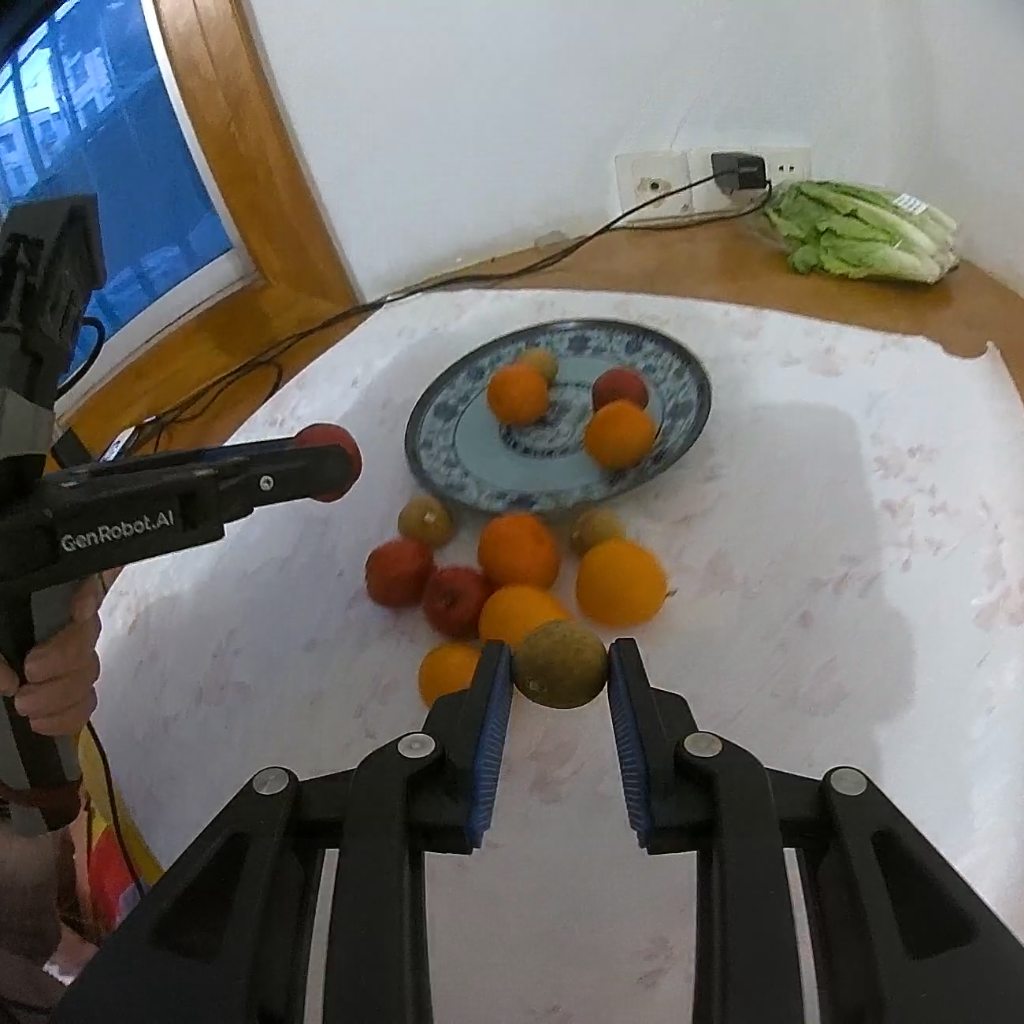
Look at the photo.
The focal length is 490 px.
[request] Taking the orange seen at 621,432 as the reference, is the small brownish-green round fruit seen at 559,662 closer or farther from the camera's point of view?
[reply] Closer
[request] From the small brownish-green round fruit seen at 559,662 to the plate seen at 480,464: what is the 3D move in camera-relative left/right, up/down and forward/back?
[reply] Left: 1.7 in / up: 2.7 in / forward: 6.0 in
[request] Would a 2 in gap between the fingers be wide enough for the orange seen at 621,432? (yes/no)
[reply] Yes
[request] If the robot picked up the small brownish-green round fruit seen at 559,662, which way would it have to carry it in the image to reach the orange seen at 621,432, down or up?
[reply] Up
